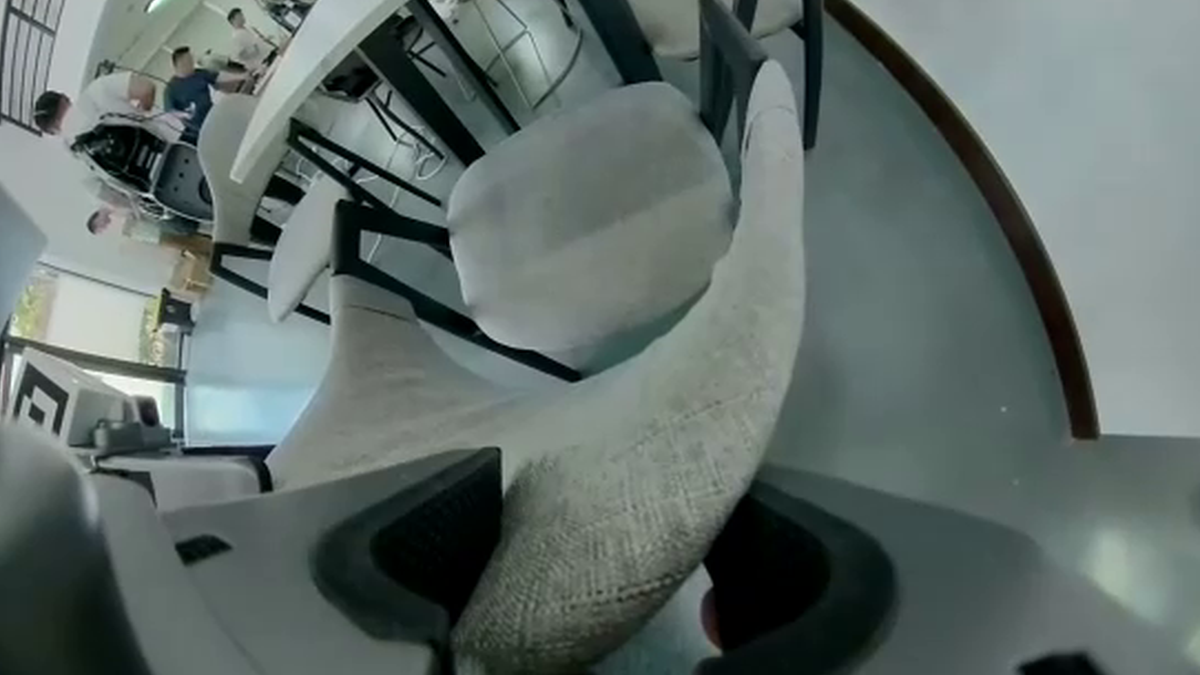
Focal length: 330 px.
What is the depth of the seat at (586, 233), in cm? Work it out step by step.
True size: about 42.0 cm
Edges: (466, 304), (720, 155)
Apparent size = sqrt((720 - 466)^2 + (304 - 155)^2) = 294 px
Distance from the camera = focal length * true size / apparent size = 330 * 42.0 / 294 = 47.1 cm
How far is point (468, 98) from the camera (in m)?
1.264
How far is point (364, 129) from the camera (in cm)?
157.1
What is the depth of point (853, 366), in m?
0.644
